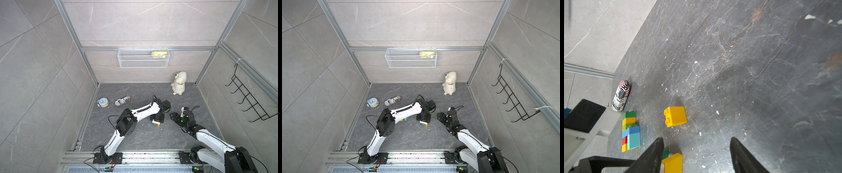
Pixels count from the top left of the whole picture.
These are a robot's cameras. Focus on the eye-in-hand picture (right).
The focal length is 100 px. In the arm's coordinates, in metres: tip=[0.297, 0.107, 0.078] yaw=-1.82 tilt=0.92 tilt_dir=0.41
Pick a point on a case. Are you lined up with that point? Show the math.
Case: at (621, 96)
Where the gripper would land if lowered vertically: (727, 130)
Error right in the picture: about -0.439 m
Error up in the picture: about 0.079 m
Picture right, in the arm's axes = (cos(yaw), sin(yaw)) = (cos(-1.82), sin(-1.82)) = (-0.247, -0.969)
Picture up, in the arm's axes = (-sin(yaw), cos(yaw)) = (0.969, -0.247)
Move = error right * picture right + error up * picture up = -0.439 * (-0.247, -0.969) + 0.079 * (0.969, -0.247) = (0.185, 0.406) m
Goal = tip + move = (0.297, 0.107) + (0.185, 0.406) = (0.482, 0.513) m
Distance to move = sqrt(0.185^2 + 0.406^2) = 0.446 m
Lined up (within 0.02 m)? 0.446 >= 0.02, so no
